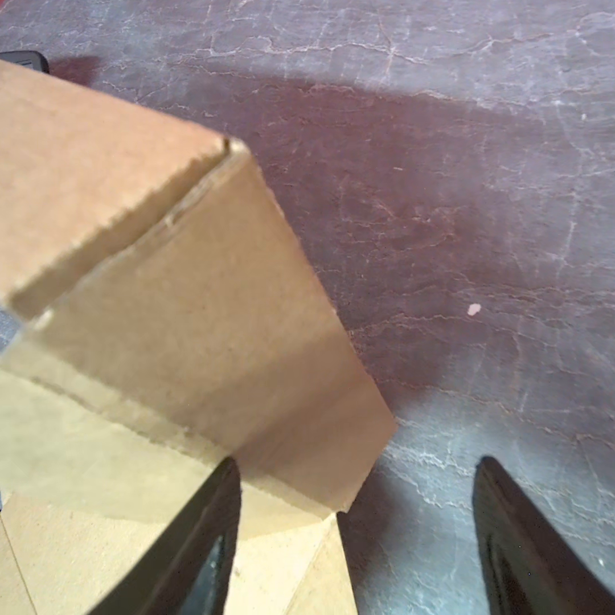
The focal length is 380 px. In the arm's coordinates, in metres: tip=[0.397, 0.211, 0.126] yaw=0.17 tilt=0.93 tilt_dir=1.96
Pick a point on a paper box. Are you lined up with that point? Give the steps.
Paper box: at (165, 246)
Spot straight below the gripper: (409, 466)
Error right in the picture ≈ -0.013 m
Error up in the picture ≈ 0.035 m
Picture right, in the arm's axes = (cos(yaw), sin(yaw)) = (cos(0.17), sin(0.17)) = (0.986, 0.169)
Picture up, in the arm's axes = (-sin(yaw), cos(yaw)) = (-0.169, 0.986)
Move = error right × picture right + error up × picture up = -0.013 × (0.986, 0.169) + 0.035 × (-0.169, 0.986) = (-0.019, 0.032) m
Goal = tip + move = (0.397, 0.211) + (-0.019, 0.032) = (0.378, 0.243) m
Length of the move = √((-0.019)² + 0.032²) = 0.037 m
Lined up (within 0.02 m)? 0.037 ≥ 0.02, so no
